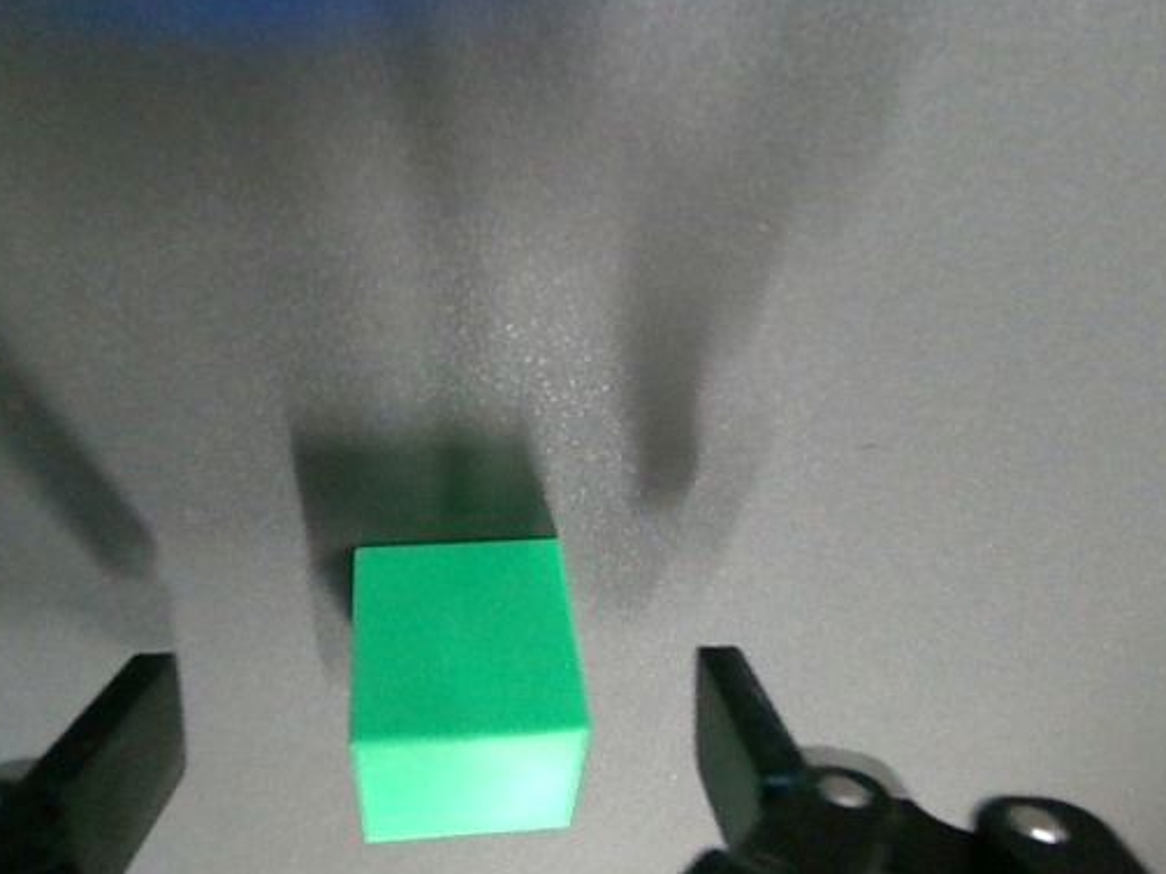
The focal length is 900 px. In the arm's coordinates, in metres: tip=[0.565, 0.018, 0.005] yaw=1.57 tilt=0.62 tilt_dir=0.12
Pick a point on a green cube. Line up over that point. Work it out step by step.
Green cube: pixel (469, 685)
Going straight down, the gripper lands at: (442, 711)
Gap right in the image ≈ 0.005 m
Gap up in the image ≈ 0.033 m
Image right, in the arm's axes = (cos(yaw), sin(yaw)) = (cos(1.57), sin(1.57)) = (0.001, 1.000)
Image up, in the arm's axes = (-sin(yaw), cos(yaw)) = (-1.000, 0.001)
Move = gap right * image right + gap up * image up = 0.005 * (0.001, 1.000) + 0.033 * (-1.000, 0.001) = (-0.033, 0.005) m
New position = tip + move = (0.565, 0.018) + (-0.033, 0.005) = (0.532, 0.023) m
Length of the move = sqrt((-0.033)^2 + 0.005^2) = 0.033 m
Lined up before moving (within 0.02 m)? 0.033 >= 0.02, so no
